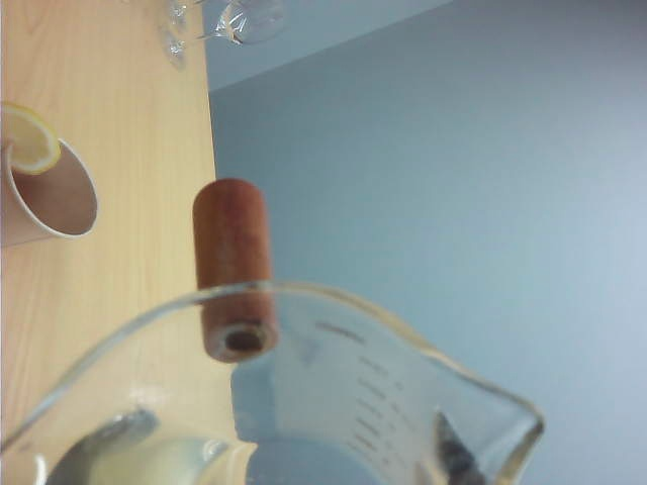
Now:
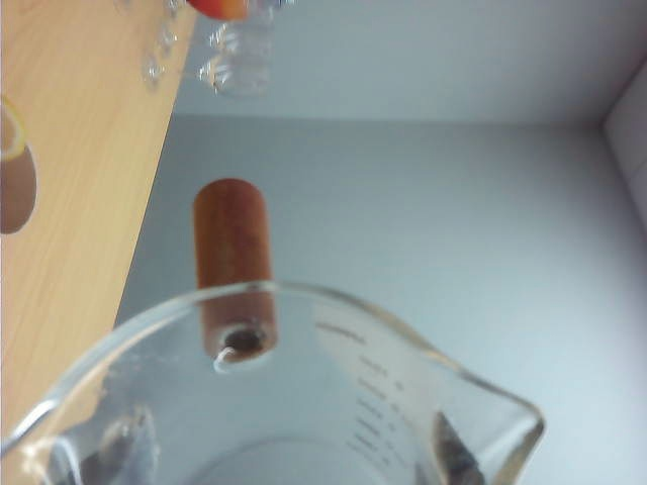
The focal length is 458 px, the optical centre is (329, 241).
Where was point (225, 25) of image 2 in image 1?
out of view
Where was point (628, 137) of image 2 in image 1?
out of view
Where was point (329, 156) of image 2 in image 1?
[378, 73]
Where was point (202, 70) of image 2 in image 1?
[218, 27]
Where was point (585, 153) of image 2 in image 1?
out of view
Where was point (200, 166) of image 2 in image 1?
[259, 129]
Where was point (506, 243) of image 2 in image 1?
[601, 97]
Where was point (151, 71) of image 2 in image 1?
[173, 48]
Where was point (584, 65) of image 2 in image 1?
out of view
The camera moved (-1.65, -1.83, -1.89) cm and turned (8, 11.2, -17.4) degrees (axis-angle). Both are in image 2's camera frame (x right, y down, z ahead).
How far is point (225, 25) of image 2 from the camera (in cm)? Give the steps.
Match in image 1: out of view, so can't triangulate
Depth ~ 84.7 cm
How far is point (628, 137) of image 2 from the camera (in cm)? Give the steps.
Match in image 1: out of view, so can't triangulate
Depth ~ 211.9 cm
